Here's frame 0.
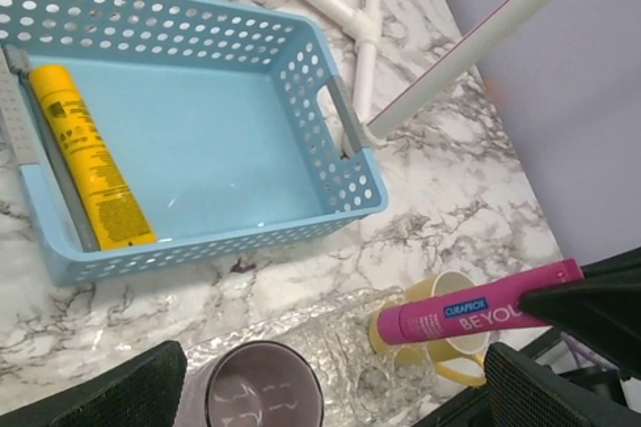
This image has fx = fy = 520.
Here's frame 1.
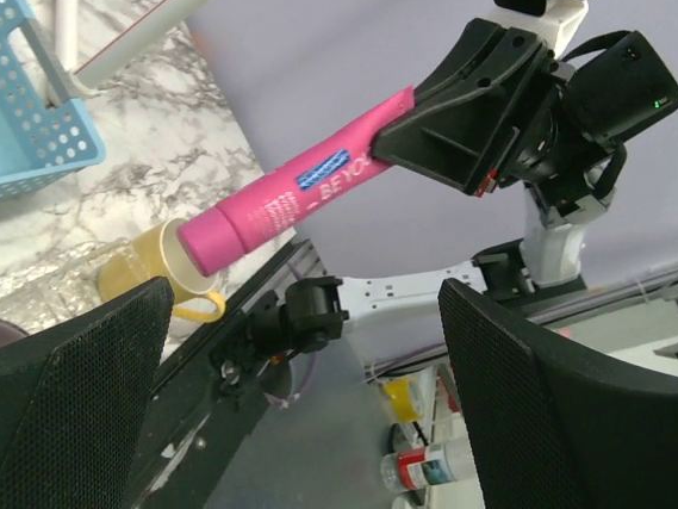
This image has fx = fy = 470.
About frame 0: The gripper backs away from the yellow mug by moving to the left.
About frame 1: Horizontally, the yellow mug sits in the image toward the left.
